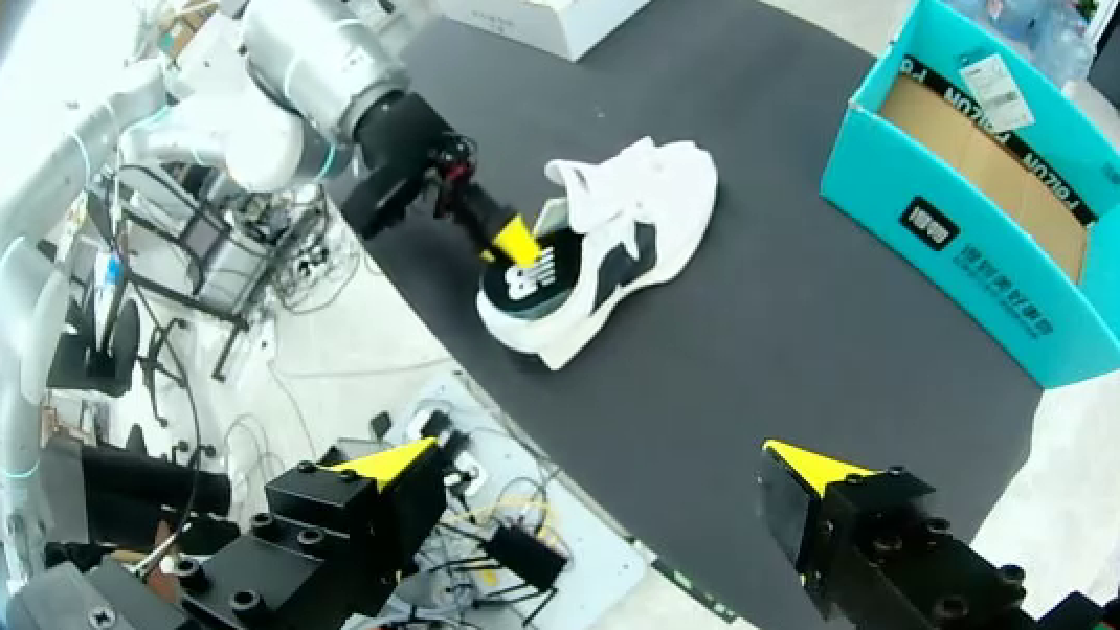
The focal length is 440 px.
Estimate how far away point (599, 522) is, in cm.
100.8
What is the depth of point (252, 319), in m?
1.59
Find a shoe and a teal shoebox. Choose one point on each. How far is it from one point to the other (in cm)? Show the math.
Shoe: pixel (633, 218), depth ≈ 40.9 cm
Teal shoebox: pixel (932, 229), depth ≈ 34.5 cm
Gap across the image ≈ 29.5 cm
Depth gap = 40.9 - 34.5 = 6.4 cm
Distance = √(gap across the image² + depth gap²) = √(29.5² + 6.4²) = 30.2 cm
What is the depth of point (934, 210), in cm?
32.7
